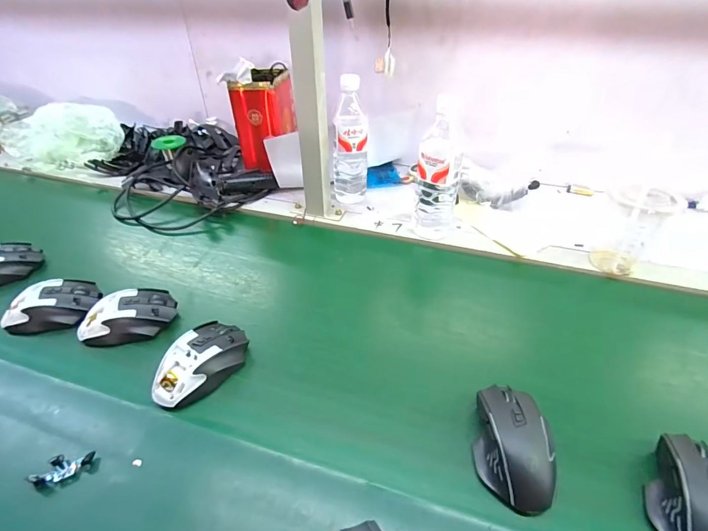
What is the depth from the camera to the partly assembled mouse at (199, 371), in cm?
45.1
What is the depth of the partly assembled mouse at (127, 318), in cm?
50.7
